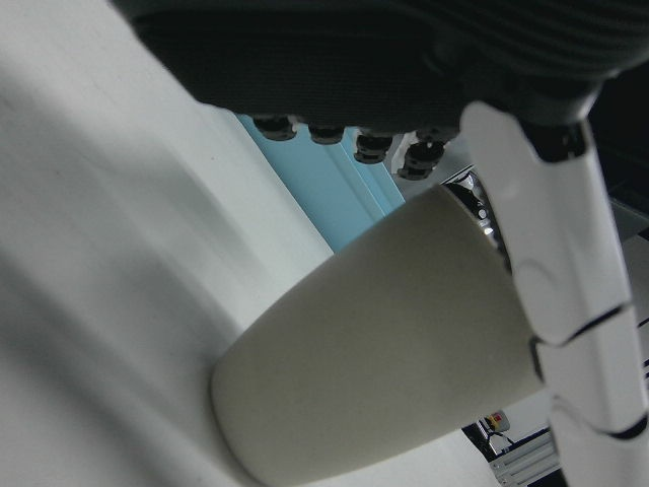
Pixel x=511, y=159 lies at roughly 7.3 cm from the camera.
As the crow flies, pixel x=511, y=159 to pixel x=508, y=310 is 6.6 cm.
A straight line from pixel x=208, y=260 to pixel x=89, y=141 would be 7.6 cm long.
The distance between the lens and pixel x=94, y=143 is 19.7 cm.
